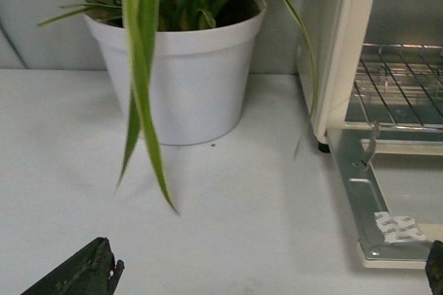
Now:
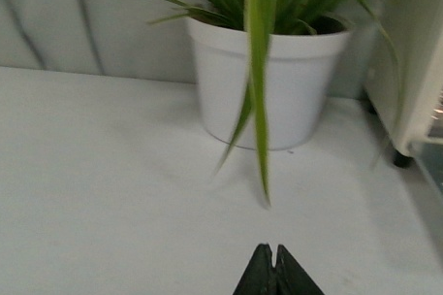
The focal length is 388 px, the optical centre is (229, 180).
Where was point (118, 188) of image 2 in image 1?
[26, 205]
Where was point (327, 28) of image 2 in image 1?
[240, 10]
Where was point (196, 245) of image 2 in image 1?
hidden
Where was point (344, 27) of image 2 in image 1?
[258, 9]
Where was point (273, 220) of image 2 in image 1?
[183, 227]
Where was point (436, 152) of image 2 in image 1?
[352, 140]
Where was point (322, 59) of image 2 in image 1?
[227, 51]
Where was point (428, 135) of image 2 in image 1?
[345, 120]
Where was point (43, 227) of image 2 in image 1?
out of view
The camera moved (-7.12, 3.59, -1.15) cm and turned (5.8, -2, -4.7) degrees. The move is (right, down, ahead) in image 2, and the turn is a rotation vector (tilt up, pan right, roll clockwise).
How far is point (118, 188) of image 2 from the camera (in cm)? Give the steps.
In image 1: (26, 205)
Lens distortion: small
Without the rotation = (26, 205) rotated by (-5.8, 2, 4.7) degrees = (38, 228)
Shift in x = 38 - 118 = -80 px
Pixels from centre = 38 - 229 = -191 px
Depth = (focal length · move right - pixels from centre · move ahead) / shift = (388 · (-7.12) - (-191) · (-1.15)) / (-80) = (-2762.56 - 219.65) / (-80) = -2982.21 / (-80) = 37.3 cm
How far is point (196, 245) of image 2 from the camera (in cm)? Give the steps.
In image 1: hidden, so can't triangulate
Depth ≈ 31.1 cm
